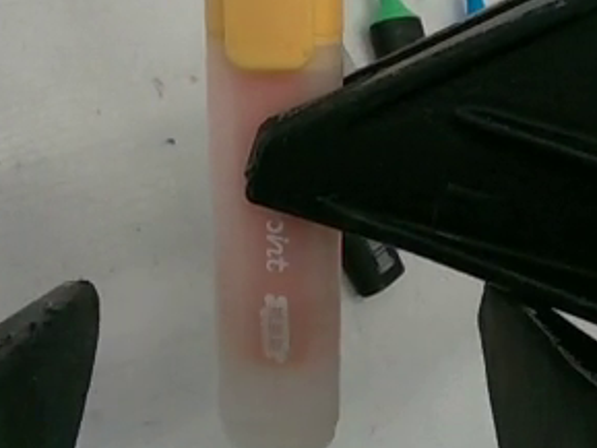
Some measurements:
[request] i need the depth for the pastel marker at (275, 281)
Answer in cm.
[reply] 13.9cm
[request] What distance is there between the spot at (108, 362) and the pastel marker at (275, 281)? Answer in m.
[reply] 0.133m
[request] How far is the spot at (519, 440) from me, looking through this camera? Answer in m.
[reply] 0.123m
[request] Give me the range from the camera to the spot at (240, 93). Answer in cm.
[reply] 12.5cm
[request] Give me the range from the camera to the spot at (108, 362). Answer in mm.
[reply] 256mm
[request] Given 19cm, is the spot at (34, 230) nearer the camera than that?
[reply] no
